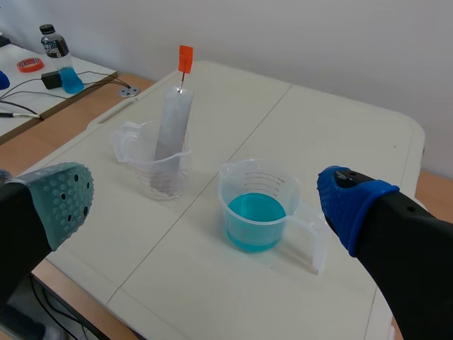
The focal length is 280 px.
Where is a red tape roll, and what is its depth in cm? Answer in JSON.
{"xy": [30, 65], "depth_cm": 112.8}
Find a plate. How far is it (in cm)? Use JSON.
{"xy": [173, 127], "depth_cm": 39.0}
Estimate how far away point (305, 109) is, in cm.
57.9
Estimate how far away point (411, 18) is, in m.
0.57
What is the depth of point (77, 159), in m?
0.47
